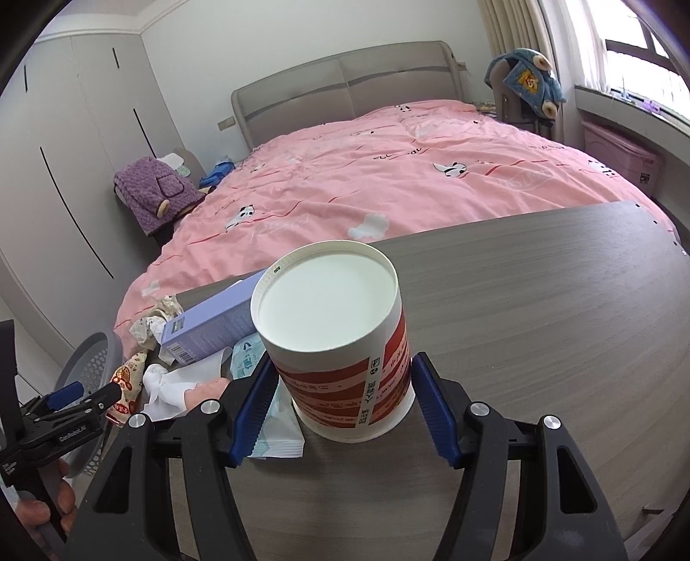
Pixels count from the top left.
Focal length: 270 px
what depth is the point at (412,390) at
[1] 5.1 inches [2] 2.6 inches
[1]
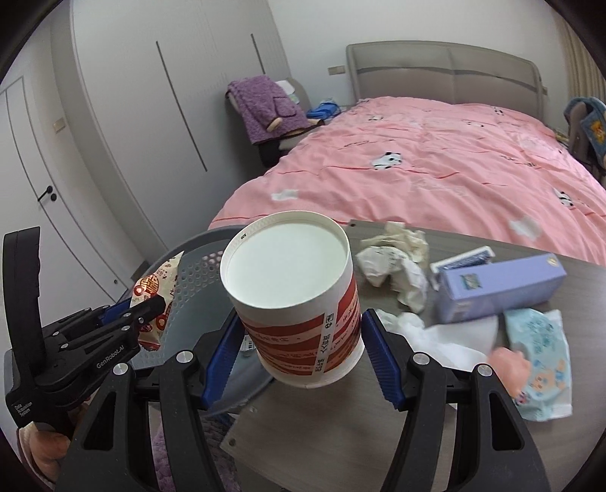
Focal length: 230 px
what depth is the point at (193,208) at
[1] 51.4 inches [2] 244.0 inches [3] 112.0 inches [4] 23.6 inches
[1]
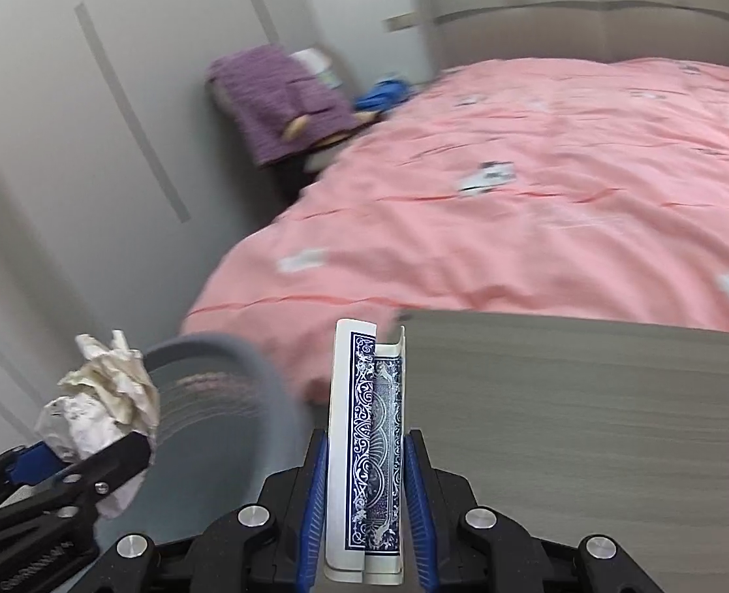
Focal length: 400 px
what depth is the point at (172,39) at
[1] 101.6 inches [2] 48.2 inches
[2]
